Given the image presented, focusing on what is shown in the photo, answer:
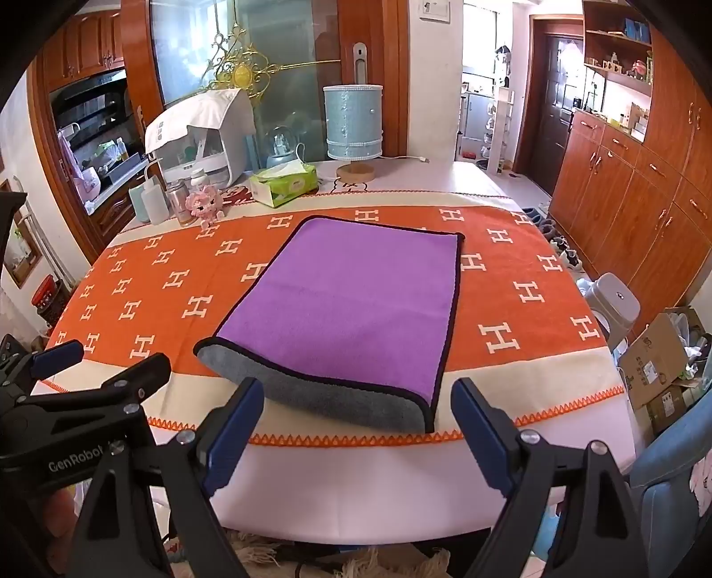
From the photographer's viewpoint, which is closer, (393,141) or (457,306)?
(457,306)

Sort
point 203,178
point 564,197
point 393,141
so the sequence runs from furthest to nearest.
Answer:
point 564,197, point 393,141, point 203,178

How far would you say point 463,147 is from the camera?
280.8 centimetres

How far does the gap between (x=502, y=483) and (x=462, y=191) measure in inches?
25.86

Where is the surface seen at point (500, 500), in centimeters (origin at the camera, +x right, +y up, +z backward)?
(14.5, -19.7, -19.3)

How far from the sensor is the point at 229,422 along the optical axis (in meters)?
0.08

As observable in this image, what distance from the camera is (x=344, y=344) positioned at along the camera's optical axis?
32.3 centimetres

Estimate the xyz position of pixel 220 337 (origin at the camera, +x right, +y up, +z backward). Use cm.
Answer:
(-18.4, -4.3, -33.5)

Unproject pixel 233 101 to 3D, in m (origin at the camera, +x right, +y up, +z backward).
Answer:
(-0.336, 0.559, -0.530)

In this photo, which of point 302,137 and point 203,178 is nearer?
point 203,178

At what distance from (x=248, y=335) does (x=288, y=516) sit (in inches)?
9.00

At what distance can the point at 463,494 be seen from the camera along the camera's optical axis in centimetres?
20.5

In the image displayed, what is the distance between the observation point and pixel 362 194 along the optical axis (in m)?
0.59

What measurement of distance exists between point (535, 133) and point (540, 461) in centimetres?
358.9

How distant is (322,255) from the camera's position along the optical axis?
16.96 inches

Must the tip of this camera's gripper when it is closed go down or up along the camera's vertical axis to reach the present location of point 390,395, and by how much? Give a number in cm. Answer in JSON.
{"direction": "down", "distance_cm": 5.2}

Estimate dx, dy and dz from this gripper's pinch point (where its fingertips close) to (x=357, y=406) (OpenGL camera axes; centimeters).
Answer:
(0.0, -6.3, -12.8)

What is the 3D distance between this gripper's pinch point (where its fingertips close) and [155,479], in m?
0.10

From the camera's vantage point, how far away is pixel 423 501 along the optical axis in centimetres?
20.6

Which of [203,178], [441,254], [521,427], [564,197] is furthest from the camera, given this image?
[564,197]

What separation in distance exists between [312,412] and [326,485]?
8.1cm

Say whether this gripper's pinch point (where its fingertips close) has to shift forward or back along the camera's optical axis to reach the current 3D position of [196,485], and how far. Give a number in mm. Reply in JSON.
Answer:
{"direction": "back", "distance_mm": 75}

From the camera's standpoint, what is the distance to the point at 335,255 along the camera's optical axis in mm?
430

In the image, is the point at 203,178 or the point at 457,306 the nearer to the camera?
the point at 457,306

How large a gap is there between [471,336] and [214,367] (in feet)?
1.06

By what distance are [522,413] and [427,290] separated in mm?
209

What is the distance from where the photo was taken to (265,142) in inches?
23.69
